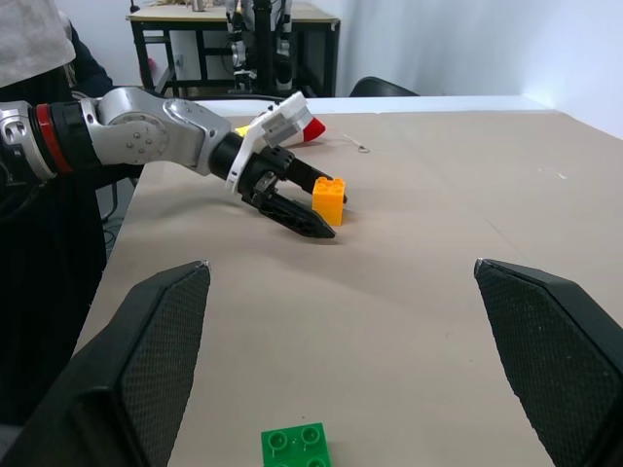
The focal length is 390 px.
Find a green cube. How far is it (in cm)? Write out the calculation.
Position in the image: (297, 447)
Edges: (263, 450), (326, 444)
Apparent size = sqrt((326 - 263)^2 + (450 - 444)^2) = 63 px
Actual size: about 2.9 cm
Depth = focal length * actual size / apparent size = 390 * 2.9 / 63 = 18.0 cm
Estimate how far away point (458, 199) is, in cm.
44.2
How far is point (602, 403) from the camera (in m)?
0.06
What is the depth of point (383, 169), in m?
0.50
